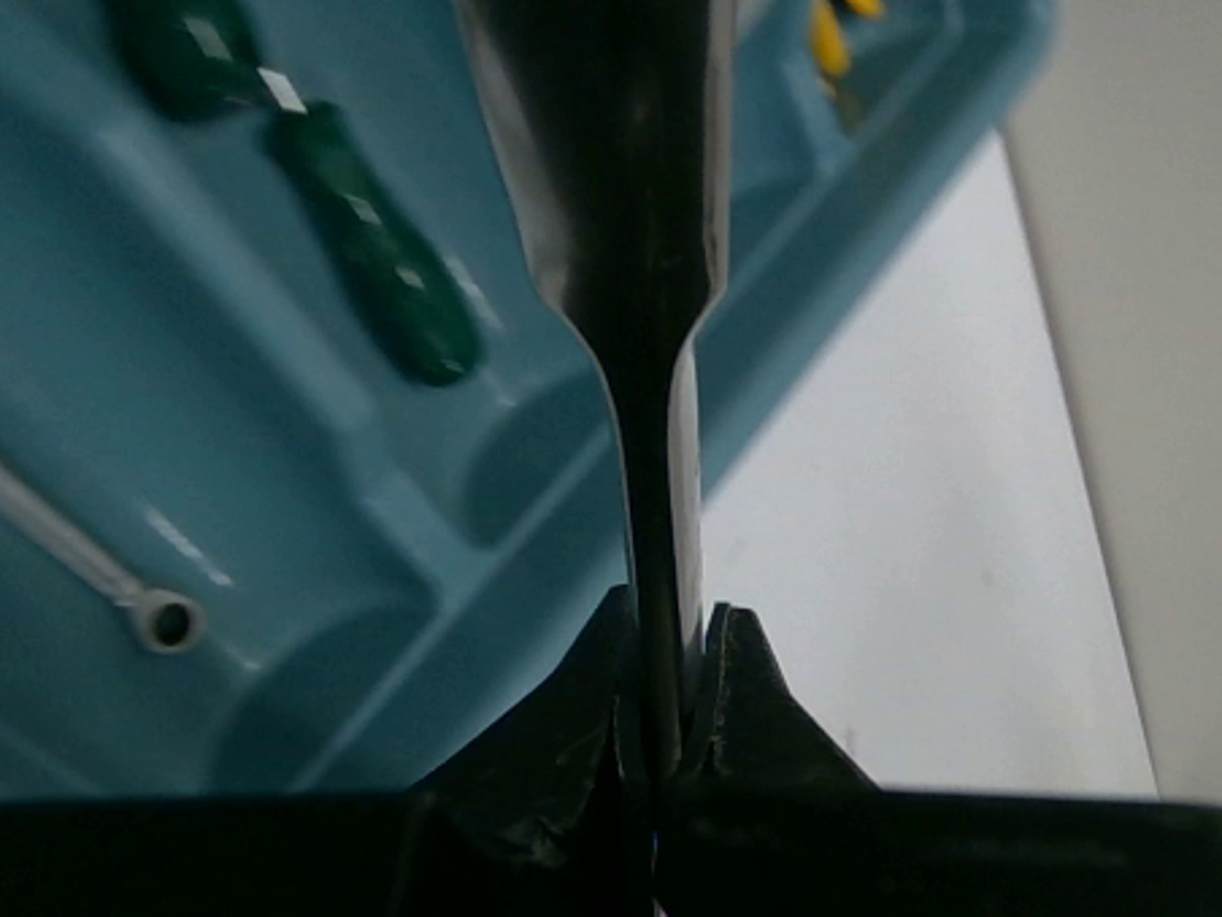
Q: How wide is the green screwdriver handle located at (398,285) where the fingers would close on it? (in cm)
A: The width across the green screwdriver handle located at (398,285) works out to 2.6 cm.
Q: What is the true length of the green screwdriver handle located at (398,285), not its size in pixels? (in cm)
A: Measured end to end, the green screwdriver handle located at (398,285) is approximately 9.6 cm.
